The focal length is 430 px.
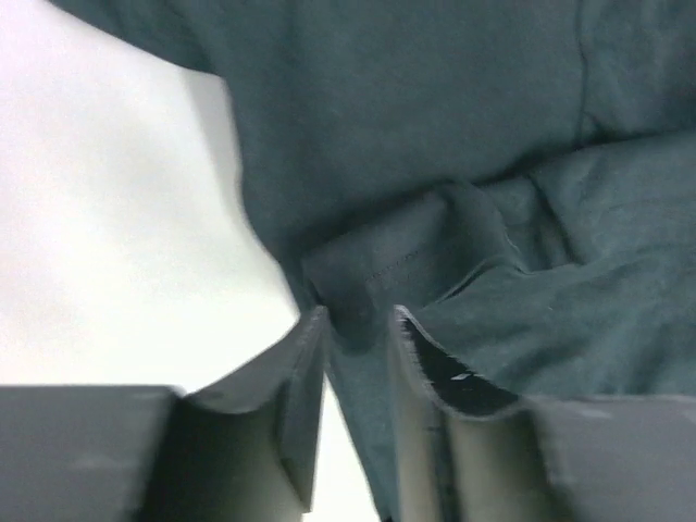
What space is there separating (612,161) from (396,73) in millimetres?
109

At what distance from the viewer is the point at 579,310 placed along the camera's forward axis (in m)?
0.223

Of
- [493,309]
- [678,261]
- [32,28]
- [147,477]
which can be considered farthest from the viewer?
[678,261]

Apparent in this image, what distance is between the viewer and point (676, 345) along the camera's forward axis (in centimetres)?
24.4

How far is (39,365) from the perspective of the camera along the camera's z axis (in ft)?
0.570

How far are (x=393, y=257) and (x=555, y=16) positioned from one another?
0.129 meters

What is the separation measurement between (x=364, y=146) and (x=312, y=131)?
0.075ft

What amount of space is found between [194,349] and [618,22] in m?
0.243

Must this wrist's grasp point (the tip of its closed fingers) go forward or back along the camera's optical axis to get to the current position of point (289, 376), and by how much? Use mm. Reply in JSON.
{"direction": "back", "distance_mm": 65}

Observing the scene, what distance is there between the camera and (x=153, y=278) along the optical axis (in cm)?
17.6

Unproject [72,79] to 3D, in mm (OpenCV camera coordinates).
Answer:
(-103, -67, 154)

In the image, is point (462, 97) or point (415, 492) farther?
point (462, 97)

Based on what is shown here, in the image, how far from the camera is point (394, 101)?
178 mm

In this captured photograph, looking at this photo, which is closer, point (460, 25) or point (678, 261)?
point (460, 25)

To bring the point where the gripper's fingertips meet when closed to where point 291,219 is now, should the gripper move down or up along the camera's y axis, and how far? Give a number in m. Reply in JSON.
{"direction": "up", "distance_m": 0.037}

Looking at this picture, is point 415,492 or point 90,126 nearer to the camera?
point 415,492

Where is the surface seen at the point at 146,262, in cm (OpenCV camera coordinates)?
(-8.5, 0.0, 17.4)

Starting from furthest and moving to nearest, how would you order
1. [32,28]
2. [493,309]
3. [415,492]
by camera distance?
[493,309], [32,28], [415,492]

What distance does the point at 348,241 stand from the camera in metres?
0.175

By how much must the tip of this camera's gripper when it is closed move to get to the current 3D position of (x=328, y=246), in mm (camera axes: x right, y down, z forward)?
(-11, -26, 27)

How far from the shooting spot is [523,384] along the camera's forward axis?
0.711 feet

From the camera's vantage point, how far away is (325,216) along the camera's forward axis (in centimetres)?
18.3

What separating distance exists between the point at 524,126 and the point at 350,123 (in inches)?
3.20

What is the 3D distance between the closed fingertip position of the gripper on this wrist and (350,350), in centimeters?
4.6

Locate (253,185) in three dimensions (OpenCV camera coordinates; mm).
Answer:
(-41, -31, 174)

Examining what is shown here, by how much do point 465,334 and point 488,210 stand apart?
62 millimetres

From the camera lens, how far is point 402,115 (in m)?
0.181
